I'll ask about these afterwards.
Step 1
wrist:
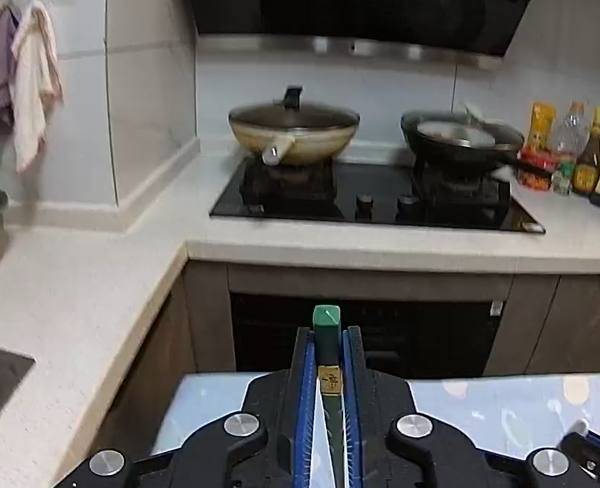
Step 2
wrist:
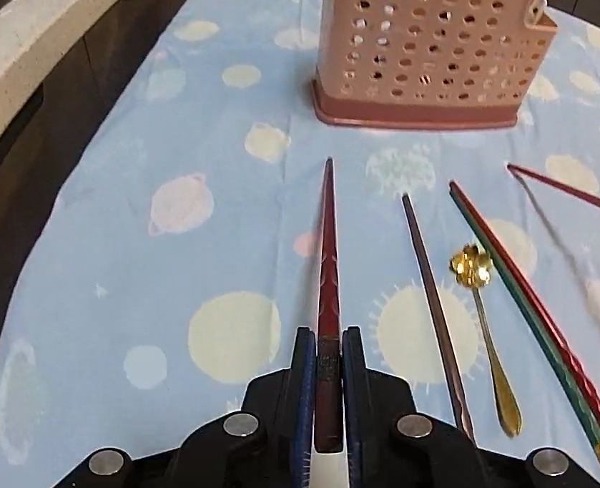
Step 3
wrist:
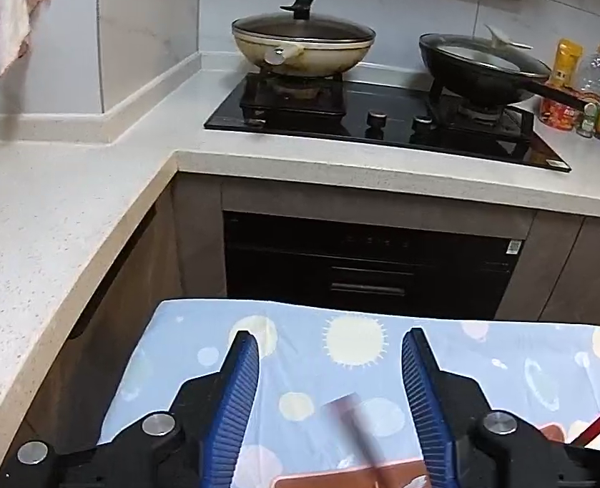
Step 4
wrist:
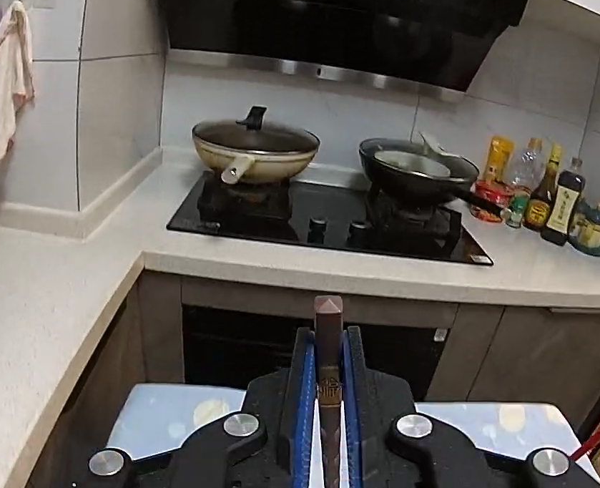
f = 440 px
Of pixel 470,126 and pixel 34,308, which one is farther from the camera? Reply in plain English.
Farther: pixel 470,126
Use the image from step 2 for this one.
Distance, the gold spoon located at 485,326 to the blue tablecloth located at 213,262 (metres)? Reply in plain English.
Looks like 0.165 m.
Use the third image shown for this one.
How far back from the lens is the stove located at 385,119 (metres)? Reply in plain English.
Roughly 0.829 m.
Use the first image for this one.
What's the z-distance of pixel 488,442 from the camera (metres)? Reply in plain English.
Somewhere near 0.481 m.
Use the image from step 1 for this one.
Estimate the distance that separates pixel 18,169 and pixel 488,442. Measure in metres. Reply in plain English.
About 0.876 m.
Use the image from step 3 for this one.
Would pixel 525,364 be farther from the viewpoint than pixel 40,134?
no
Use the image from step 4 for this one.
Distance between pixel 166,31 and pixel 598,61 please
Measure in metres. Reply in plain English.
Somewhere around 1.456 m.
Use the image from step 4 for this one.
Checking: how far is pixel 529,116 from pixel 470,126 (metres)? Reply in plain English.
About 0.225 m, straight-line.
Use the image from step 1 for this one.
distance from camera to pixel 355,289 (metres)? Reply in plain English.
Somewhere near 0.873 m.
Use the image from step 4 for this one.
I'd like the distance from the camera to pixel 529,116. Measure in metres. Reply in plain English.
1.295 m from the camera.
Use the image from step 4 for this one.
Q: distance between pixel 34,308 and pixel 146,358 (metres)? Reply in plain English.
My estimate is 0.408 m.
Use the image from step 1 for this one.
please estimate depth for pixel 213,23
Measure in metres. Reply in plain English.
1.093 m from the camera.
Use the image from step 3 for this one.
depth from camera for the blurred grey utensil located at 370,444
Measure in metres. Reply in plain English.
0.373 m.
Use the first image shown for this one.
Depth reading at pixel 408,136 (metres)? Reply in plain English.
That's 1.029 m.
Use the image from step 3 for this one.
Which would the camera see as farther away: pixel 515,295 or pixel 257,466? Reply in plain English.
pixel 515,295
